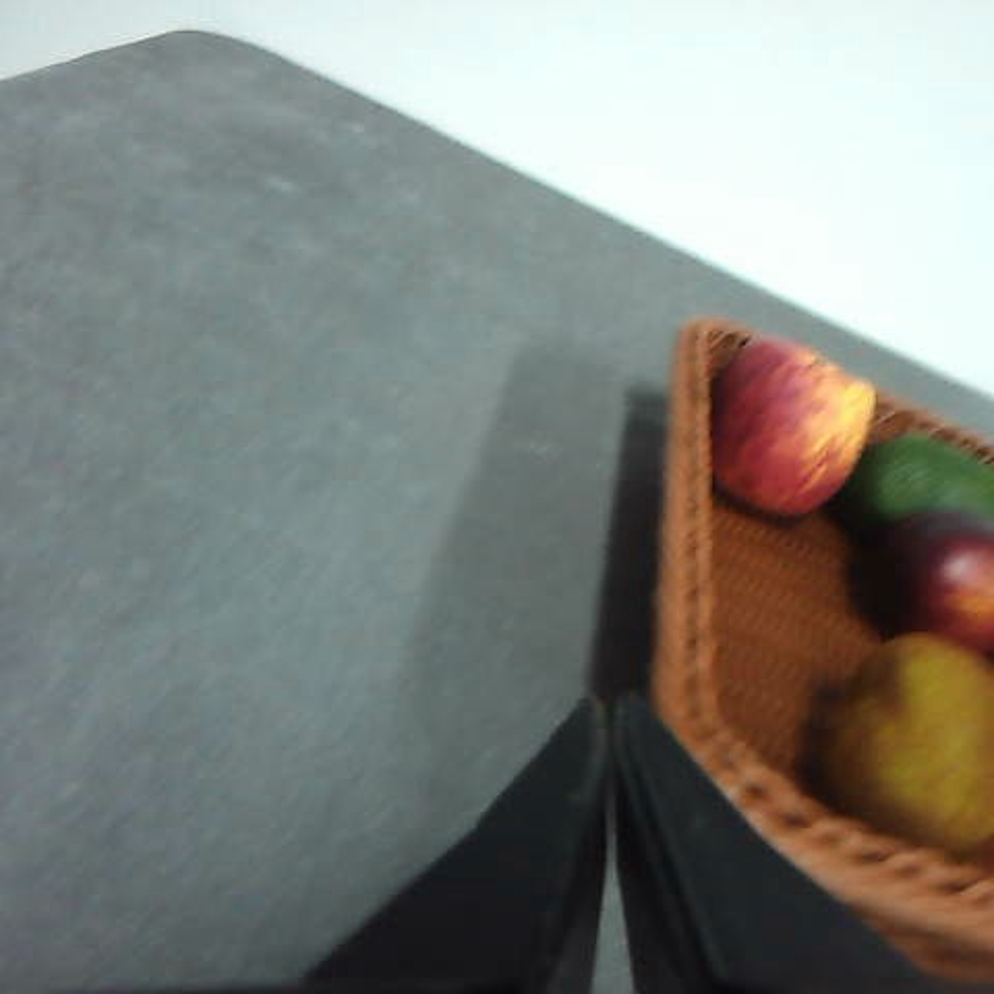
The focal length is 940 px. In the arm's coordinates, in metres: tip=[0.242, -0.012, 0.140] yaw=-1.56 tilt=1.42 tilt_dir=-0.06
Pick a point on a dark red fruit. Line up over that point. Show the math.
Dark red fruit: pixel (970, 587)
Where the gripper would land: below the image
Gap right in the image ≈ 0.173 m
Gap up in the image ≈ 0.200 m
Image right, in the arm's axes = (cos(yaw), sin(yaw)) = (cos(-1.56), sin(-1.56)) = (0.011, -1.000)
Image up, in the arm's axes = (-sin(yaw), cos(yaw)) = (1.000, 0.011)
Move = gap right * image right + gap up * image up = 0.173 * (0.011, -1.000) + 0.200 * (1.000, 0.011) = (0.202, -0.171) m
Goal = tip + move = (0.242, -0.012) + (0.202, -0.171) = (0.444, -0.183) m
Distance to move = sqrt(0.202^2 + (-0.171)^2) = 0.265 m
Lined up already (within 0.02 m)? 0.265 >= 0.02, so no
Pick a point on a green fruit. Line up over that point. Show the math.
Green fruit: pixel (932, 483)
Where the gripper would land: below the image
Gap right in the image ≈ 0.174 m
Gap up in the image ≈ 0.268 m
Image right, in the arm's axes = (cos(yaw), sin(yaw)) = (cos(-1.56), sin(-1.56)) = (0.011, -1.000)
Image up, in the arm's axes = (-sin(yaw), cos(yaw)) = (1.000, 0.011)
Move = gap right * image right + gap up * image up = 0.174 * (0.011, -1.000) + 0.268 * (1.000, 0.011) = (0.270, -0.171) m
Goal = tip + move = (0.242, -0.012) + (0.270, -0.171) = (0.512, -0.183) m
Distance to move = sqrt(0.270^2 + (-0.171)^2) = 0.320 m
Lined up already (within 0.02 m)? 0.320 >= 0.02, so no
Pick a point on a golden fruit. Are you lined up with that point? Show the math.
Golden fruit: pixel (926, 738)
Where the gripper would land: below the image
Gap right in the image ≈ 0.126 m
Gap up in the image ≈ 0.109 m
Image right, in the arm's axes = (cos(yaw), sin(yaw)) = (cos(-1.56), sin(-1.56)) = (0.011, -1.000)
Image up, in the arm's axes = (-sin(yaw), cos(yaw)) = (1.000, 0.011)
Move = gap right * image right + gap up * image up = 0.126 * (0.011, -1.000) + 0.109 * (1.000, 0.011) = (0.110, -0.125) m
Goal = tip + move = (0.242, -0.012) + (0.110, -0.125) = (0.352, -0.137) m
Distance to move = sqrt(0.110^2 + (-0.125)^2) = 0.167 m
Lined up (within 0.02 m)? 0.167 >= 0.02, so no
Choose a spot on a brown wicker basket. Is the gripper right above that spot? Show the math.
Brown wicker basket: pixel (763, 624)
Where the gripper would land: below the image
Gap right in the image ≈ 0.107 m
Gap up in the image ≈ 0.195 m
Image right, in the arm's axes = (cos(yaw), sin(yaw)) = (cos(-1.56), sin(-1.56)) = (0.011, -1.000)
Image up, in the arm's axes = (-sin(yaw), cos(yaw)) = (1.000, 0.011)
Move = gap right * image right + gap up * image up = 0.107 * (0.011, -1.000) + 0.195 * (1.000, 0.011) = (0.196, -0.105) m
Goal = tip + move = (0.242, -0.012) + (0.196, -0.105) = (0.438, -0.117) m
Distance to move = sqrt(0.196^2 + (-0.105)^2) = 0.222 m
Lined up (within 0.02 m)? 0.222 >= 0.02, so no
